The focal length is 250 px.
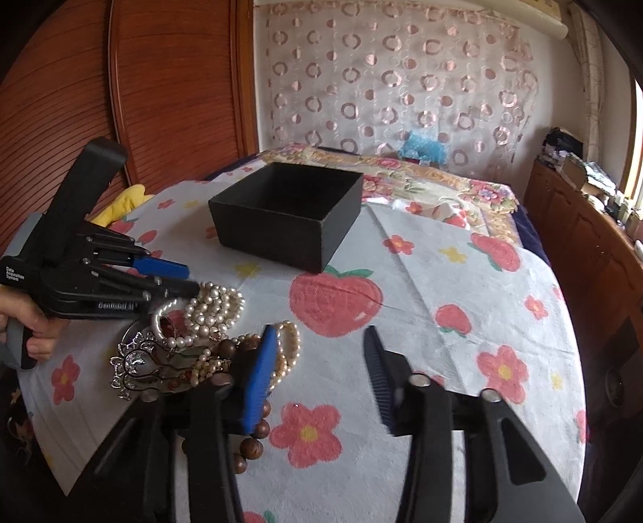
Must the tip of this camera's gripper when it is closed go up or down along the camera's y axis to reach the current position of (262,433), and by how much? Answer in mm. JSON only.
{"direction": "down", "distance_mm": 57}

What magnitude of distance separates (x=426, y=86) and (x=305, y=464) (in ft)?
7.018

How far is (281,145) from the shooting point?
2124mm

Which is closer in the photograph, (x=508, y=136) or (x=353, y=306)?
(x=353, y=306)

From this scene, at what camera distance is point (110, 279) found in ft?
0.402

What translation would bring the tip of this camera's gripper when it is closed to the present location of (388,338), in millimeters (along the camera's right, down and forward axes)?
(50, 14, 48)

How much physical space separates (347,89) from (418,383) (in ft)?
7.039

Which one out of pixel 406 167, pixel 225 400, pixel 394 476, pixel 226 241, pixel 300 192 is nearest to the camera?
pixel 225 400

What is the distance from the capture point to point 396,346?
0.172 metres

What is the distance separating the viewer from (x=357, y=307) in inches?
7.88

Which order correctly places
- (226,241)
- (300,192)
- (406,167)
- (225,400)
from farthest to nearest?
(406,167) > (300,192) > (226,241) > (225,400)

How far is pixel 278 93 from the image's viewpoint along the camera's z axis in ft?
5.819

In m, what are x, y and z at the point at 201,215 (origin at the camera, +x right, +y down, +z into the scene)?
(-0.173, -0.082, 0.324)

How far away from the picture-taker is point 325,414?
0.448ft

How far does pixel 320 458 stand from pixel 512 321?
0.203 meters

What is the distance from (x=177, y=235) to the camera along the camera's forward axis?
0.939 ft

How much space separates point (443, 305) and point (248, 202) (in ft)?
0.803

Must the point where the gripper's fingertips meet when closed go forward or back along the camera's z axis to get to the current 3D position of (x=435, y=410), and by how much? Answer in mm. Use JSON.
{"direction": "back", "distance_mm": 70}

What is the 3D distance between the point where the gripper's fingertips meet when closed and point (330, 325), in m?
0.059

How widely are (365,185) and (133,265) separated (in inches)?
40.70

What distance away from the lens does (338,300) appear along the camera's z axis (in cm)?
20.6

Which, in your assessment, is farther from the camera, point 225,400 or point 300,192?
point 300,192

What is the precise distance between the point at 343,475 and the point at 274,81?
244.3 cm

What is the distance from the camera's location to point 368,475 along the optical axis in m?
0.105

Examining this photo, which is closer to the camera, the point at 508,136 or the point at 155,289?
the point at 155,289

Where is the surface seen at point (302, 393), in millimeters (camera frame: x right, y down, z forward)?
(-12, 79, 147)

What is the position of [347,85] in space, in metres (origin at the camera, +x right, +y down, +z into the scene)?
(0.220, -1.492, 1.570)
